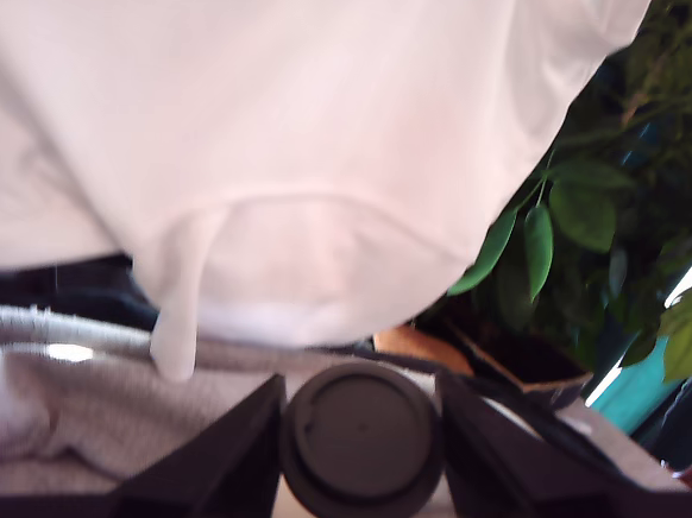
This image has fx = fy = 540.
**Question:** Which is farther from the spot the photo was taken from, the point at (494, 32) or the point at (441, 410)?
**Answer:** The point at (494, 32).

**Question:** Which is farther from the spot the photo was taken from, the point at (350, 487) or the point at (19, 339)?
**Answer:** The point at (19, 339).

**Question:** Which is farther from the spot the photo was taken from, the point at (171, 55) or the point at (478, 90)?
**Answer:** The point at (478, 90).

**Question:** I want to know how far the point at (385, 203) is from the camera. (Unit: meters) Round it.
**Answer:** About 0.30 metres.

